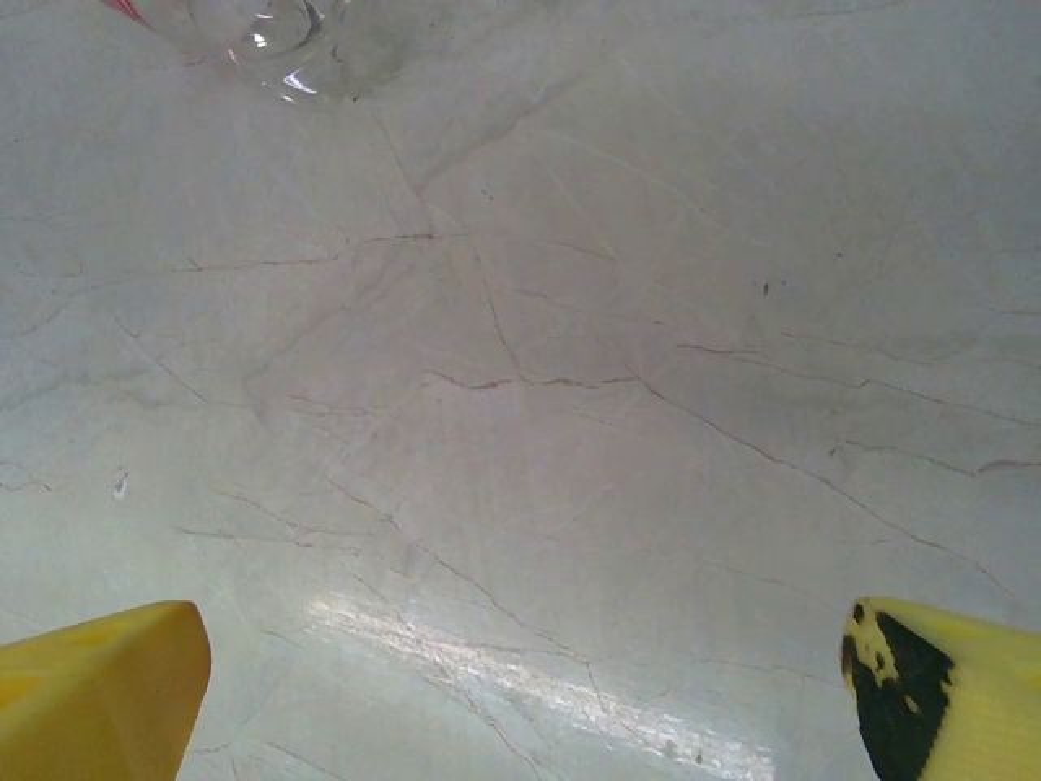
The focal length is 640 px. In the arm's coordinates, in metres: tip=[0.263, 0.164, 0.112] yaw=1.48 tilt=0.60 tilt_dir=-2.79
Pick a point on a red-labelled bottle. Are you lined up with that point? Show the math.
Red-labelled bottle: pixel (277, 33)
Where the gripper would land if it went straight down: (617, 534)
Gap right in the picture ≈ -0.085 m
Gap up in the picture ≈ 0.144 m
Picture right, in the arm's axes = (cos(yaw), sin(yaw)) = (cos(1.48), sin(1.48)) = (0.091, 0.996)
Picture up, in the arm's axes = (-sin(yaw), cos(yaw)) = (-0.996, 0.091)
Move = gap right * picture right + gap up * picture up = -0.085 * (0.091, 0.996) + 0.144 * (-0.996, 0.091) = (-0.151, -0.072) m
New position = tip + move = (0.263, 0.164) + (-0.151, -0.072) = (0.112, 0.092) m
Length of the move = sqrt((-0.151)^2 + (-0.072)^2) = 0.167 m
Lined up (within 0.02 m)? 0.167 >= 0.02, so no
